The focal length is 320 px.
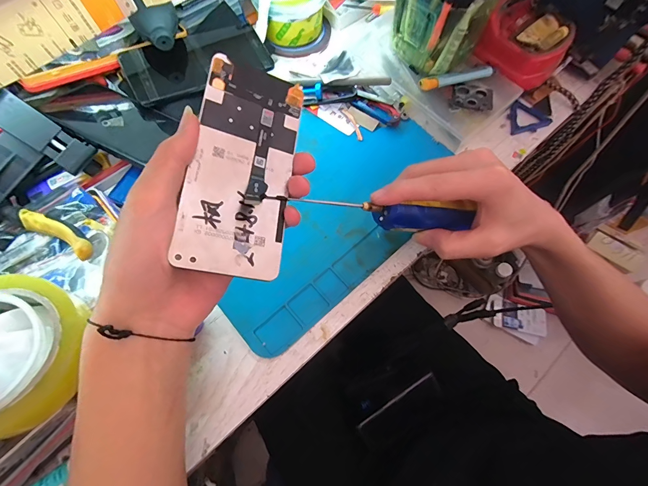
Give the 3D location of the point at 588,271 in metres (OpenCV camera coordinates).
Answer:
(0.258, 0.028, 0.311)

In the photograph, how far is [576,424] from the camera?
1.023 m

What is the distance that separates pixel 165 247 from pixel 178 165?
5.1 centimetres

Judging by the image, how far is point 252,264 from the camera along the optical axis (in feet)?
0.685

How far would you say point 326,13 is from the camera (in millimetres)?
426

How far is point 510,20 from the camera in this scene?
37.3cm

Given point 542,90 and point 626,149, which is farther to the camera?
point 626,149

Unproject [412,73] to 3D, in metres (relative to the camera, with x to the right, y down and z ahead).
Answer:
(0.106, -0.202, 0.380)

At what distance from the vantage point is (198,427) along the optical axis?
0.255 meters

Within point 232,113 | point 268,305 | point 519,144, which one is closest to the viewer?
point 232,113

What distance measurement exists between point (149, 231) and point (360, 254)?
0.632 feet

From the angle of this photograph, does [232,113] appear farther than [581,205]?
No

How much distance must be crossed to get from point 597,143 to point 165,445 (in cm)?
85.9

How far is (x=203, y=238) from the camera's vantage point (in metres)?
0.201

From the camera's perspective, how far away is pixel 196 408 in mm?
259

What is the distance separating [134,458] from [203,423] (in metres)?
0.070

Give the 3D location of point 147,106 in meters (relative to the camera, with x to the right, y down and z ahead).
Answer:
(-0.187, -0.144, 0.337)

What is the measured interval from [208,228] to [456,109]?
301mm

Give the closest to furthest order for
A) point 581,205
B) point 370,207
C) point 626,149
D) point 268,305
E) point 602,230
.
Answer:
point 370,207
point 268,305
point 626,149
point 581,205
point 602,230

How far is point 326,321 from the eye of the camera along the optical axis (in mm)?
289

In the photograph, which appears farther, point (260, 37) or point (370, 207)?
point (260, 37)

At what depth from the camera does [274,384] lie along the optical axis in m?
0.269

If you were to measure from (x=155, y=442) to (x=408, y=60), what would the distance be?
0.431 metres
